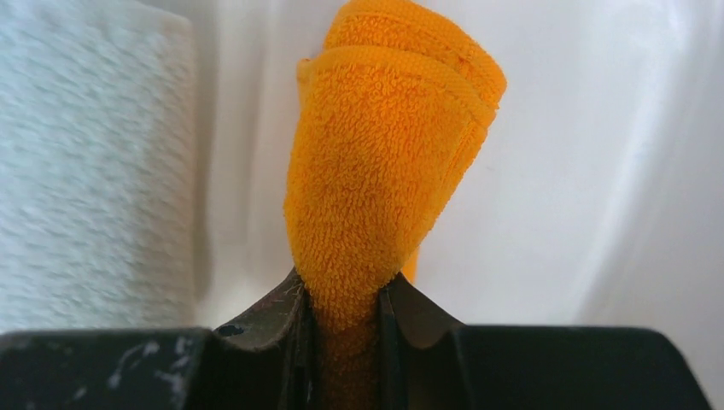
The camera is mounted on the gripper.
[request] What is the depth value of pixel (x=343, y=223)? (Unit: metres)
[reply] Around 0.112 m.
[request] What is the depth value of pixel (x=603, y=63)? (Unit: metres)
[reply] Around 0.186 m.
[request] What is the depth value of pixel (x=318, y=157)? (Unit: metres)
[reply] Around 0.114 m.
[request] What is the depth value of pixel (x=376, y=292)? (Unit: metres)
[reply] Around 0.109 m.
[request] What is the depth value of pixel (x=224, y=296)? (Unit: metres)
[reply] Around 0.160 m.
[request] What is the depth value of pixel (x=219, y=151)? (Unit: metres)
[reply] Around 0.143 m.
